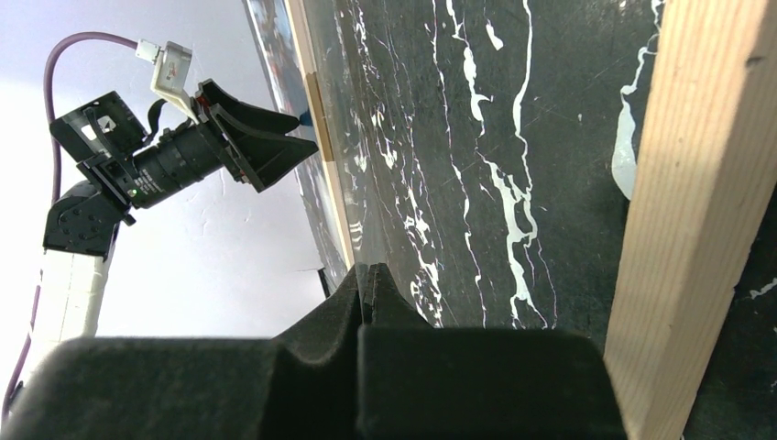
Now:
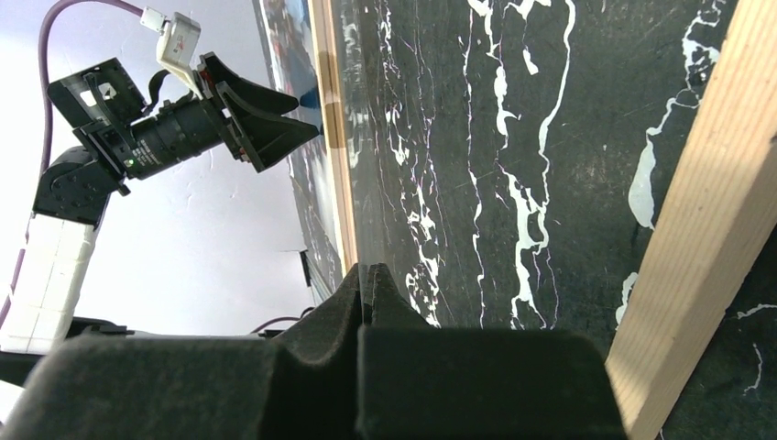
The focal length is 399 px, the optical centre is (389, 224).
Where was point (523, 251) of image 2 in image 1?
[514, 245]
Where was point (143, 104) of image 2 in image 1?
[143, 133]
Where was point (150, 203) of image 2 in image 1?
[168, 233]
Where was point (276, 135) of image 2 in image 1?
[274, 153]
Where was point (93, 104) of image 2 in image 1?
[93, 137]
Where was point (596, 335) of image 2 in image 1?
[598, 331]
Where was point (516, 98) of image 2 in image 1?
[486, 79]
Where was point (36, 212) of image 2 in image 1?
[46, 247]
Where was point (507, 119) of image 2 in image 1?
[480, 103]
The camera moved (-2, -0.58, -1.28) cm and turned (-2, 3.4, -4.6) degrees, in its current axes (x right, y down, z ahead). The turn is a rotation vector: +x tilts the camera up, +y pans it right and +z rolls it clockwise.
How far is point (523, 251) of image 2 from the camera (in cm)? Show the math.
Match in image 1: (514, 245)
Lens distortion: small
Corrected for the turn = (514, 245) rotated by (2, -3.4, 4.6) degrees = (487, 240)
Shift in x = 487 - 523 = -36 px
Pixels from centre = 487 - 389 = 98 px
Depth = (focal length · move right - pixels from centre · move ahead) / shift = (399 · (-2) - 98 · (-1.28)) / (-36) = (-798 - (-125.44)) / (-36) = -672.56 / (-36) = 18.7 cm
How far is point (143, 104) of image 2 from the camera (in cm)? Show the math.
Match in image 1: (143, 133)
Lens distortion: small
Corrected for the turn = (143, 133) rotated by (2, -3.4, 4.6) degrees = (116, 93)
Shift in x = 116 - 143 = -27 px
Pixels from centre = 116 - 389 = -273 px
Depth = (focal length · move right - pixels from centre · move ahead) / shift = (399 · (-2) - (-273) · (-1.28)) / (-27) = (-798 - 349.44) / (-27) = -1147.44 / (-27) = 42.5 cm
